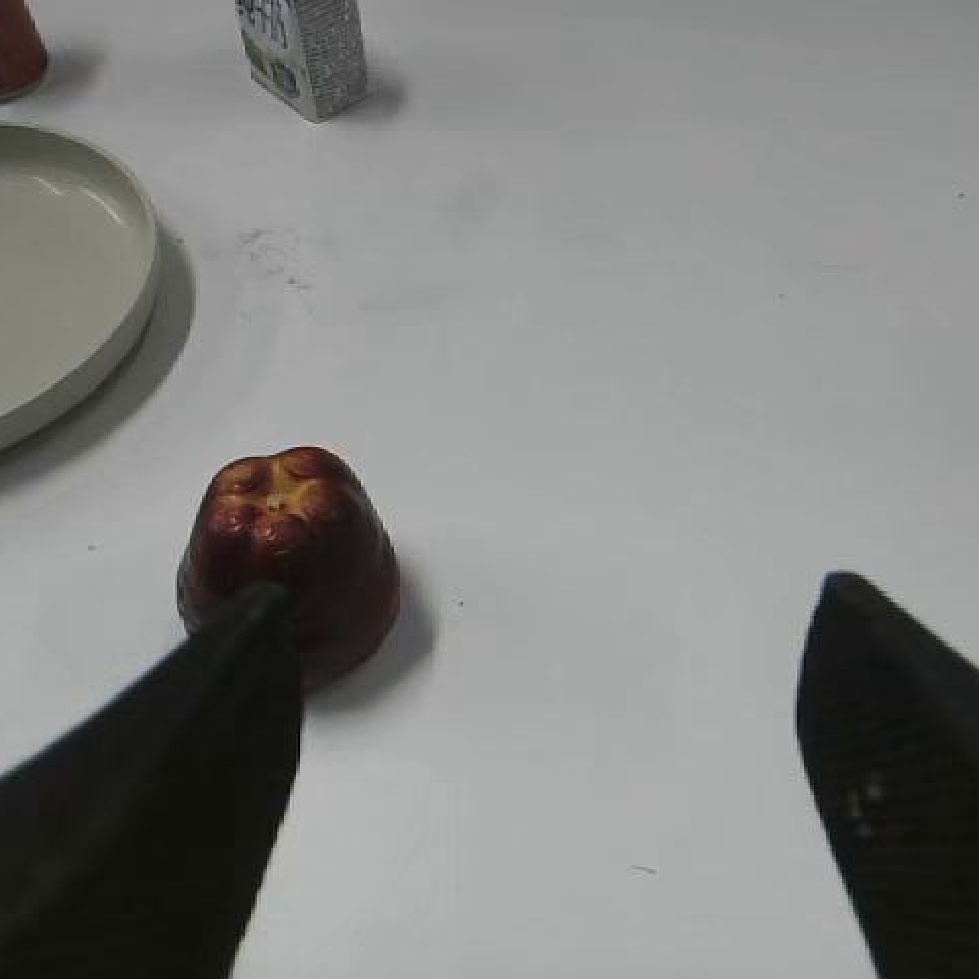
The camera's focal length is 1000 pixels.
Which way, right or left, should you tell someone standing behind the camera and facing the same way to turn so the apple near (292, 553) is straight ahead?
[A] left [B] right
A
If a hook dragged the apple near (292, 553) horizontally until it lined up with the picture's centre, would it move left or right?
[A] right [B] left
A
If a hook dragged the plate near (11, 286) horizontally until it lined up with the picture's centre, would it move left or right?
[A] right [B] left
A
